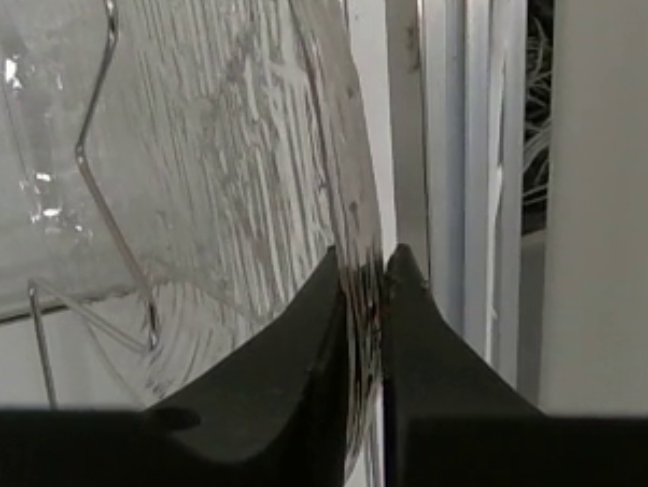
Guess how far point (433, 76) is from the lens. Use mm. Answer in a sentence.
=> Point (433, 76) appears at a camera distance of 311 millimetres.
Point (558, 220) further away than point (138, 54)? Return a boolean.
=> true
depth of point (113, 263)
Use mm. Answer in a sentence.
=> Point (113, 263) sits 232 millimetres from the camera.
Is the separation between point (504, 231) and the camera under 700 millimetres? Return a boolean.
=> true
